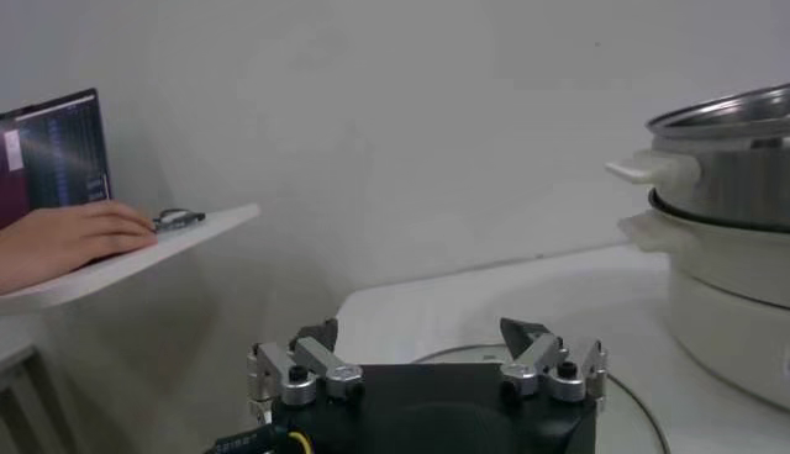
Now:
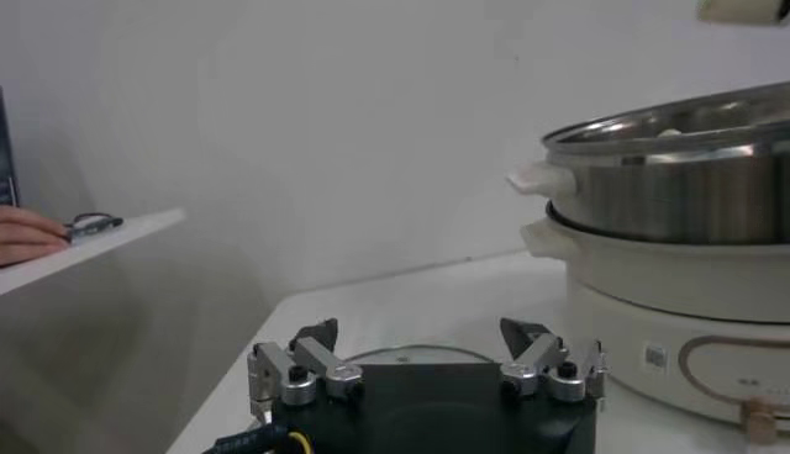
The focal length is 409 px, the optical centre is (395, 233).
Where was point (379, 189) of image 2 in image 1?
[449, 184]
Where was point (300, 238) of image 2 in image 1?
[368, 234]
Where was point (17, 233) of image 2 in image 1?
[124, 226]
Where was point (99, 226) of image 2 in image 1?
[185, 220]
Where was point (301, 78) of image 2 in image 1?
[372, 74]
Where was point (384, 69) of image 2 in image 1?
[456, 62]
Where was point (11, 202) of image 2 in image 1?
[106, 199]
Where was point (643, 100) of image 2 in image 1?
[743, 84]
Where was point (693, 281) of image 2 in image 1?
out of view
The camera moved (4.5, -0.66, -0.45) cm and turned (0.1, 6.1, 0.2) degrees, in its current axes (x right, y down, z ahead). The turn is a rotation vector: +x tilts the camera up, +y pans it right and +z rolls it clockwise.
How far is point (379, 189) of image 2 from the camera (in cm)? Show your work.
In image 1: (449, 184)
Lens distortion: small
Without the rotation = (449, 184) rotated by (-0.1, -6.1, -0.2) degrees = (405, 185)
Shift in x = 405 - 379 = 26 px
Pixels from centre = 405 - 395 = 10 px
Depth = (focal length · move right - pixels from centre · move ahead) / shift = (409 · 4.5 - 10 · (-0.45)) / 26 = (1840.5 - (-4.5)) / 26 = 1845 / 26 = 71.0 cm
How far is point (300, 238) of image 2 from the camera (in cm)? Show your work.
In image 1: (368, 234)
Lens distortion: small
Without the rotation = (368, 234) rotated by (-0.1, -6.1, -0.2) degrees = (324, 235)
Shift in x = 324 - 300 = 24 px
Pixels from centre = 324 - 395 = -71 px
Depth = (focal length · move right - pixels from centre · move ahead) / shift = (409 · 4.5 - (-71) · (-0.45)) / 24 = (1840.5 - 31.95) / 24 = 1808.55 / 24 = 75.4 cm
